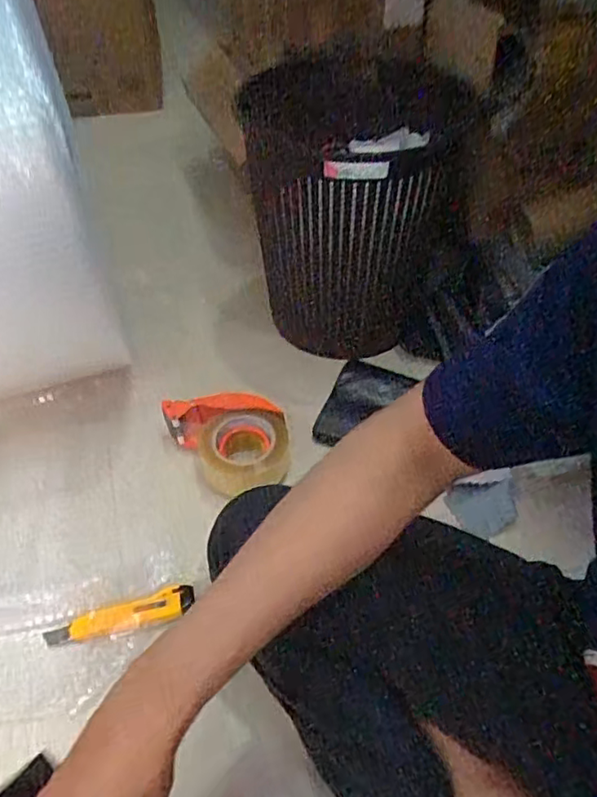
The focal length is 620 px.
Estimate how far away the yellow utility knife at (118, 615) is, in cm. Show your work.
Edge pixels: (45, 643), (195, 596)
True size parallel to the image plane ≈ 18.1 cm
Apparent size = sqrt((195 - 45)^2 + (643 - 596)^2) = 157 px
Distance = focal length * true size / apparent size = 620 * 18.1 / 157 = 71.5 cm
